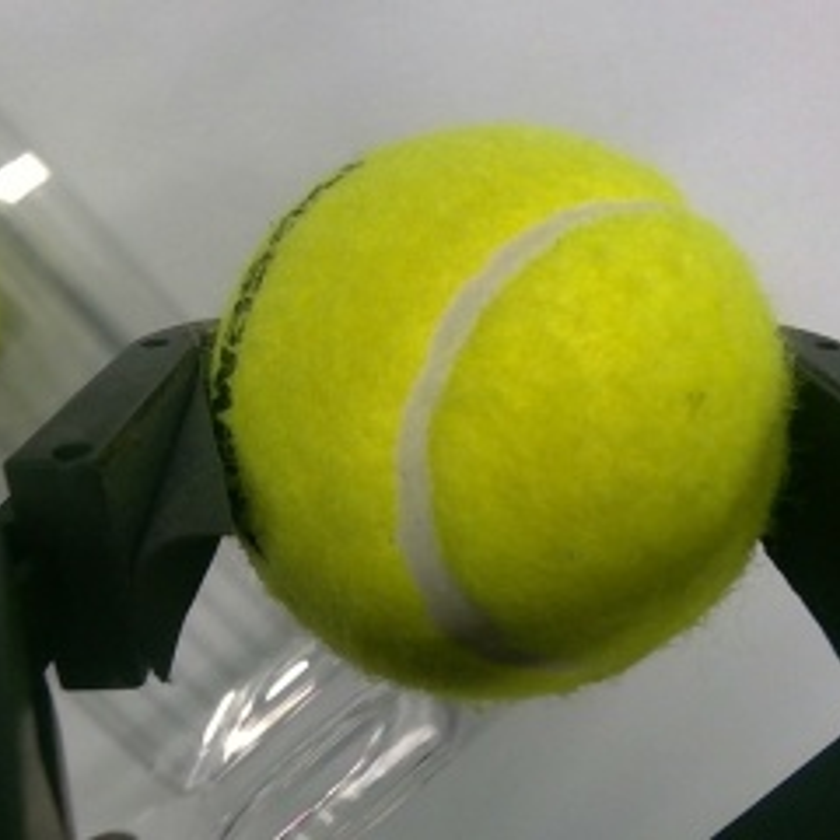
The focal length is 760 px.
Edge to edge, how wide is the tennis ball at [502, 358]?
A. 68 mm B. 133 mm
=> A
Estimate the distance between the camera and the tennis ball at [502, 358].
A. 48 mm B. 75 mm
=> B
